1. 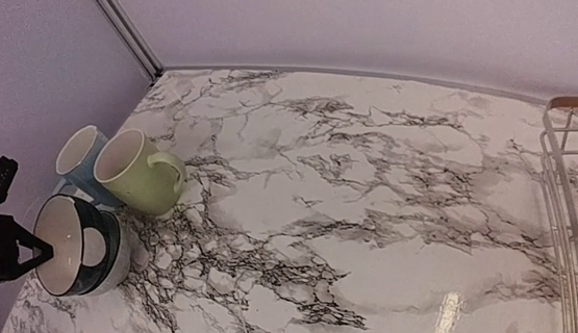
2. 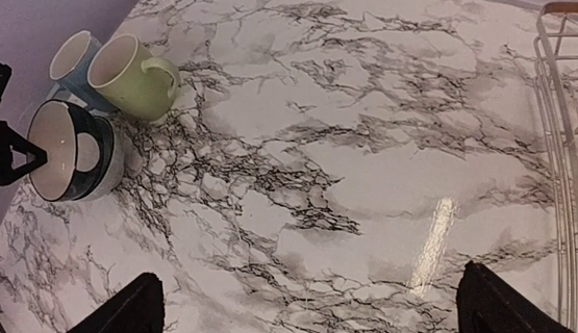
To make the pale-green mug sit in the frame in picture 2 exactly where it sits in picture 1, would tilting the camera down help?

no

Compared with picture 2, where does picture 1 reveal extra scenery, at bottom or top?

top

